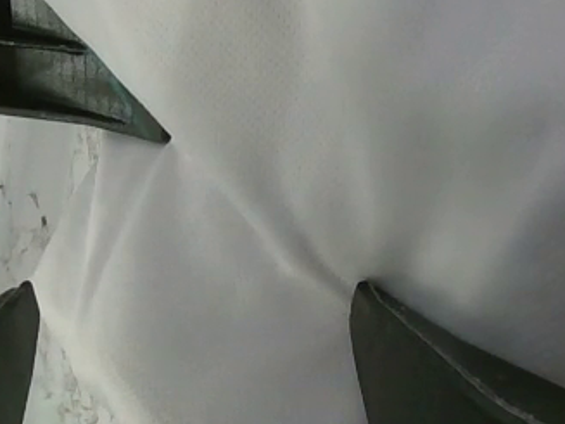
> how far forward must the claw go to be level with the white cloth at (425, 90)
0.017 m more.
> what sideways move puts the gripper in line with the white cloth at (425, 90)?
It comes to 0.044 m to the right.
